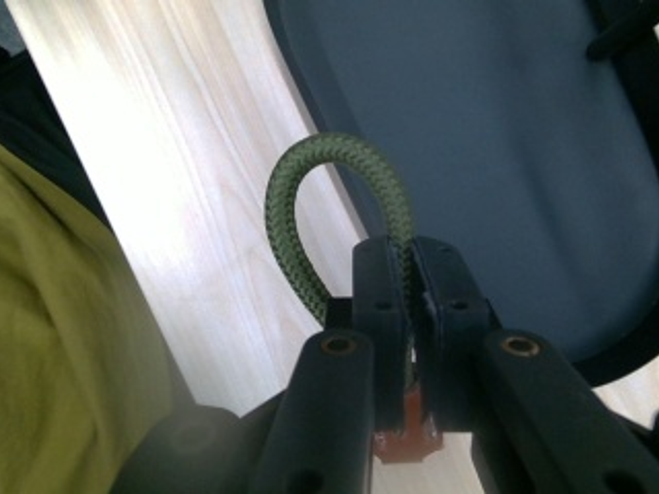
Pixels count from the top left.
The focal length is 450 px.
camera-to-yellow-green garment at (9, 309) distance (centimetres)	30.8
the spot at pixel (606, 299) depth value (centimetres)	22.9
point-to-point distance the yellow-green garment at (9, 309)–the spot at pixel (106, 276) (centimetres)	5.9
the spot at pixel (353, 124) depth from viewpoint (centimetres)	24.0
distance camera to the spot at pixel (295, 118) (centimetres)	24.4
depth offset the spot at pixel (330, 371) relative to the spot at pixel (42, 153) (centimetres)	-27.9
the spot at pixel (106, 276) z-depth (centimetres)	32.9
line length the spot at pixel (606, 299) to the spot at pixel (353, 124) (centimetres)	16.5
